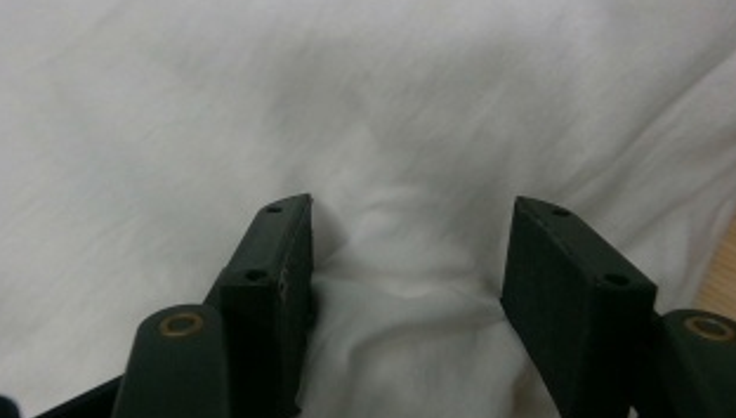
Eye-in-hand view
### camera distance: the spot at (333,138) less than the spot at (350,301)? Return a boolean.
False

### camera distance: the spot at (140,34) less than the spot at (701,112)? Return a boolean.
False

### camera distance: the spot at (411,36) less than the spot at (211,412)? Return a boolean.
False

